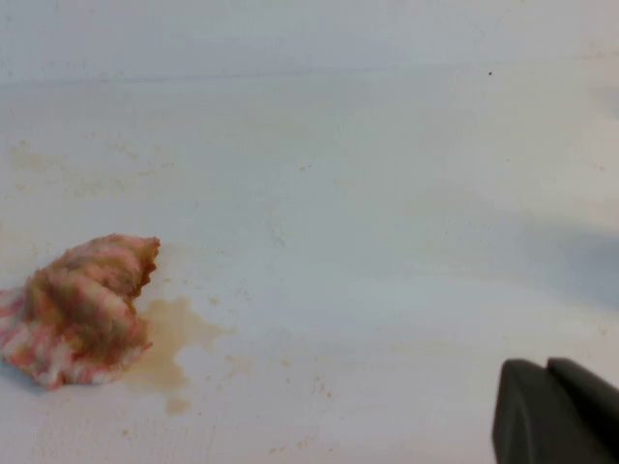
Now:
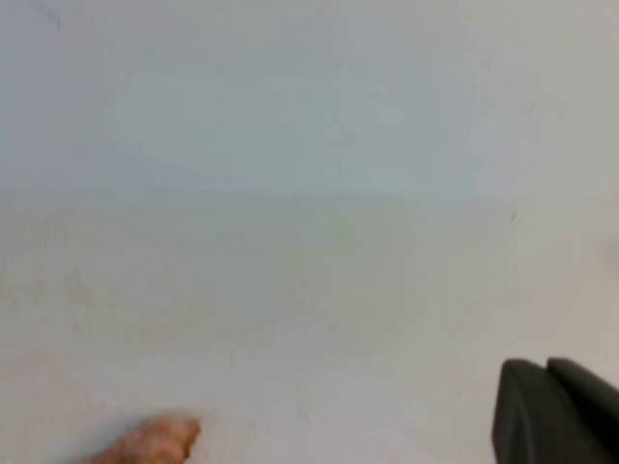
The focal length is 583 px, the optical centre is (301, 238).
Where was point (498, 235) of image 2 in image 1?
[466, 82]
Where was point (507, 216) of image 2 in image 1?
[473, 68]
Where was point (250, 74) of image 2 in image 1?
out of view
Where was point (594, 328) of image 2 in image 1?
[578, 140]
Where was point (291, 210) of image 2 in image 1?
[244, 80]
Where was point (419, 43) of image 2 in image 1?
out of view
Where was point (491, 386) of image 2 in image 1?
[472, 191]
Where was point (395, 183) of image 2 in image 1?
[352, 44]
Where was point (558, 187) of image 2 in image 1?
[522, 35]
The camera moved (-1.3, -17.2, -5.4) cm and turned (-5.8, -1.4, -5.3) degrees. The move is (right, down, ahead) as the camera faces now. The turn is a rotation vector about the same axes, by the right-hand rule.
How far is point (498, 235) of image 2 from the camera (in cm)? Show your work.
Same point in image 1: (466, 82)
Lens distortion: small
Without the rotation = (466, 82) rotated by (5.8, 1.4, 5.3) degrees = (504, 33)
Shift in y = 33 - 235 = -202 px
Pixels from centre = 33 - 238 = -205 px
Depth = (focal length * move down - pixels from centre * move ahead) / shift = (583 * (-17.2) - (-205) * (-5.4)) / (-202) = (-10027.6 - 1107) / (-202) = -11134.6 / (-202) = 55.1 cm
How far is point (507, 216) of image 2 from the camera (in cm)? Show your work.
Same point in image 1: (473, 68)
Lens distortion: small
Without the rotation = (473, 68) rotated by (5.8, 1.4, 5.3) degrees = (513, 19)
Shift in y = 19 - 216 = -197 px
Pixels from centre = 19 - 238 = -219 px
Depth = (focal length * move down - pixels from centre * move ahead) / shift = (583 * (-17.2) - (-219) * (-5.4)) / (-197) = (-10027.6 - 1182.6) / (-197) = -11210.2 / (-197) = 56.9 cm
